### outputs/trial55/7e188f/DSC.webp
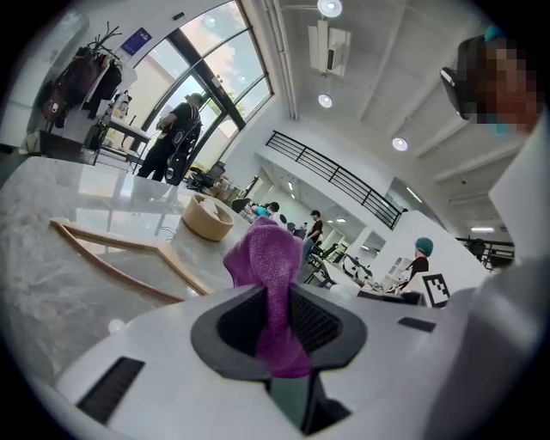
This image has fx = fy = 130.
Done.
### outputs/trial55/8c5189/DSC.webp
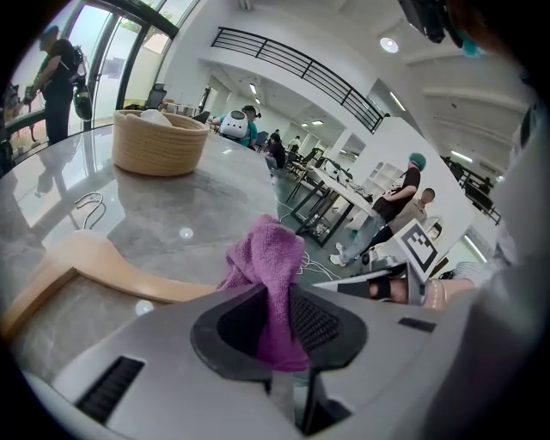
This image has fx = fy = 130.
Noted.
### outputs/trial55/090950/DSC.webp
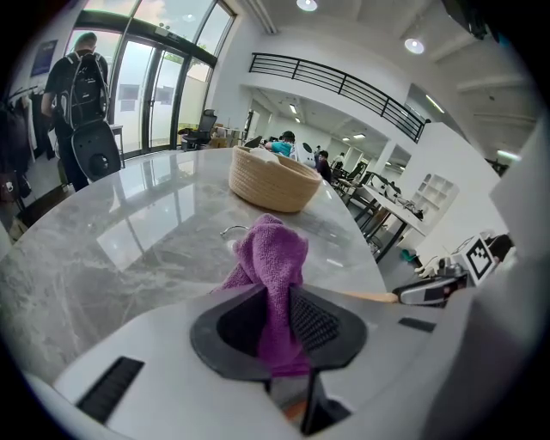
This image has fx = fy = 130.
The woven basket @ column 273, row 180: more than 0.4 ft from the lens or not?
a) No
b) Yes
b)
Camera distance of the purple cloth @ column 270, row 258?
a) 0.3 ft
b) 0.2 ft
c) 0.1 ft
a)
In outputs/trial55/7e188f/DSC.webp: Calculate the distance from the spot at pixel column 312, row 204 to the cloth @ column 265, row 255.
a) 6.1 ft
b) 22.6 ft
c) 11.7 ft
b)
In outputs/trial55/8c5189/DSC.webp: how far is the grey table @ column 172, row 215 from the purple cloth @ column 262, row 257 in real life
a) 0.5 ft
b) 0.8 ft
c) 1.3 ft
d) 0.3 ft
a)
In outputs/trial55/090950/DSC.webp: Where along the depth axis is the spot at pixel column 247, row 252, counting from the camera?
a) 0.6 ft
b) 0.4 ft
b)
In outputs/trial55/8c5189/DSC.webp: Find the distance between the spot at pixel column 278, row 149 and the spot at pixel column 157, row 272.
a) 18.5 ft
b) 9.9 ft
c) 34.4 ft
b)
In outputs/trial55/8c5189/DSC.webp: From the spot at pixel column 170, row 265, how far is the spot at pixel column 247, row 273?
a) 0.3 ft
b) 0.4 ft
a)
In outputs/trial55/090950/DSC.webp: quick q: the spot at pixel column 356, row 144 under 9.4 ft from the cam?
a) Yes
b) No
b)
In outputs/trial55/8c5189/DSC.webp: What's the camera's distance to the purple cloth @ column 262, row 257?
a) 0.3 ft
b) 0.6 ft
a)
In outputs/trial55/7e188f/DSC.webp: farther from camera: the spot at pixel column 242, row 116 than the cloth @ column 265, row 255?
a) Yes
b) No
a)
